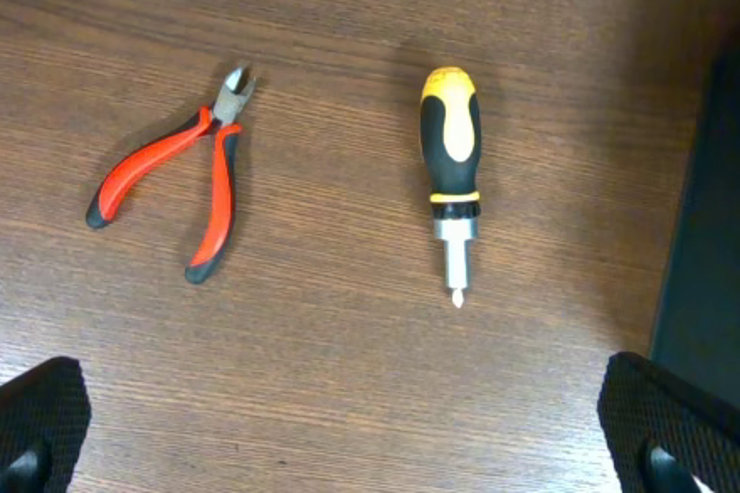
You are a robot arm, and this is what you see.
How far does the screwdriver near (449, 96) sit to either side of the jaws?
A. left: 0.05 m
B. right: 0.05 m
B
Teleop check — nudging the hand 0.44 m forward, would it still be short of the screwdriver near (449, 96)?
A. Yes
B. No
B
